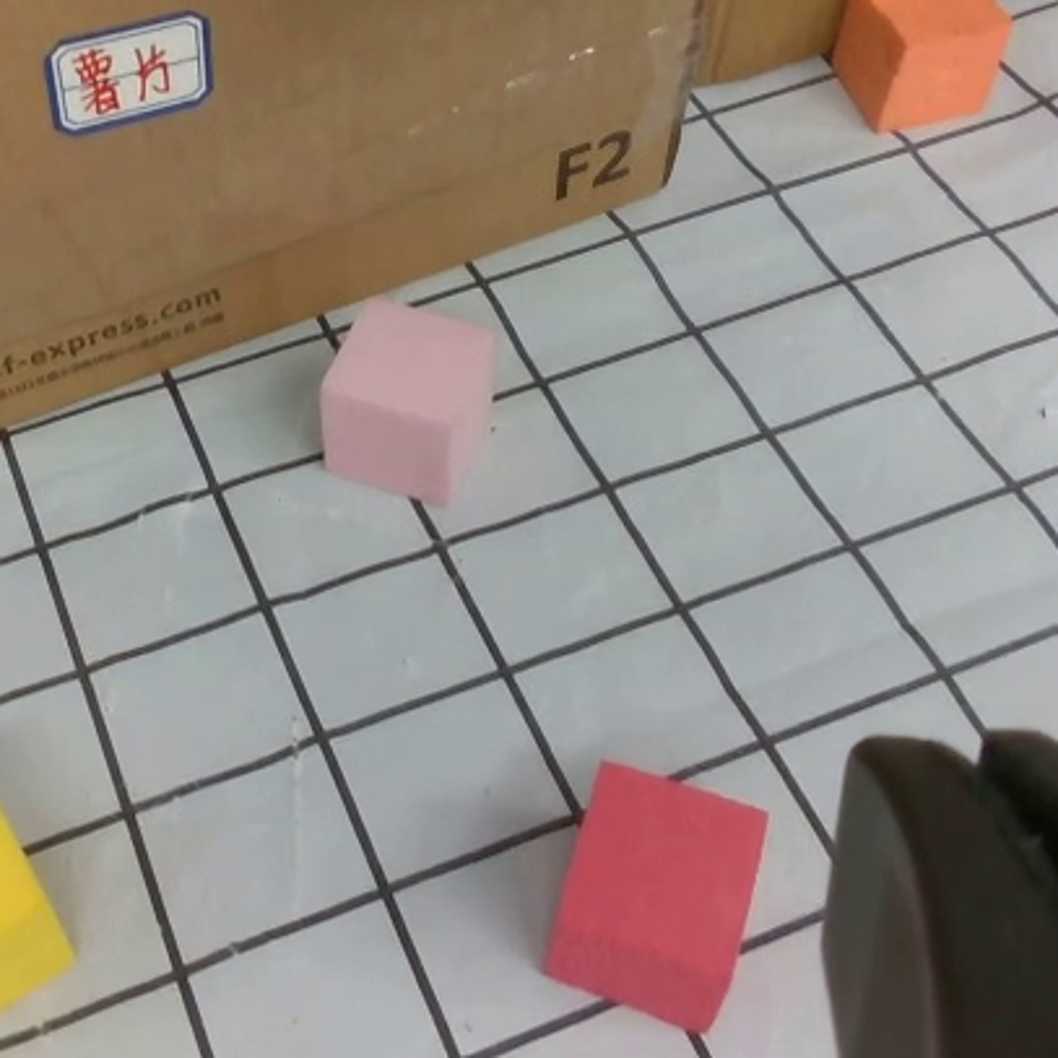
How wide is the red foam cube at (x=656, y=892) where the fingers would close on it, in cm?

3.6 centimeters

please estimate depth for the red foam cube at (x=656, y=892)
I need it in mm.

319 millimeters

